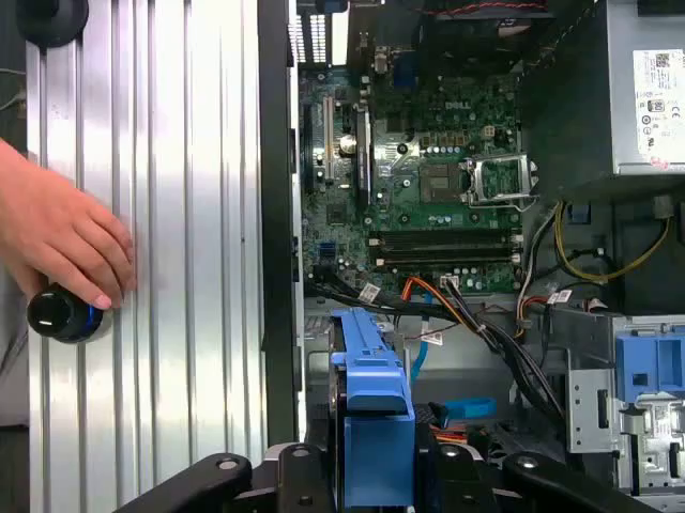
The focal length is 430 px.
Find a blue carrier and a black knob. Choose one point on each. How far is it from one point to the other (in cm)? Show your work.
Blue carrier: pixel (374, 412), depth ≈ 12.4 cm
Black knob: pixel (63, 316), depth ≈ 40.7 cm
Difference across the image ≈ 27.8 cm
Depth difference = 40.7 − 12.4 = 28.3 cm
Total distance = √(difference across the image² + depth difference²) = √(27.8² + 28.3²) = 39.7 cm
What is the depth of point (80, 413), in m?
0.460
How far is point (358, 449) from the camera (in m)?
0.122
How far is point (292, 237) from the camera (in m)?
0.295
